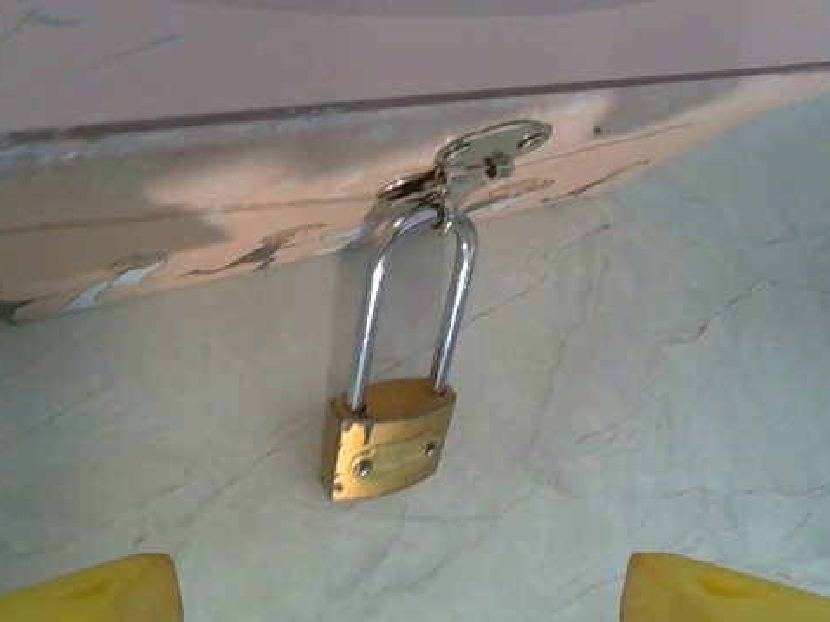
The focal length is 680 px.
Cropping away the half of the image without the part of the pink tin at x=198, y=73, which half would be kept, left or right?
left
Turned upside down by a half turn, would the image show the pink tin at x=198, y=73 in its left half?
no
In a depth map coloured red for near and blue for far, would the clasp at x=473, y=149 be bluer than the silver shackle at x=411, y=307?
no
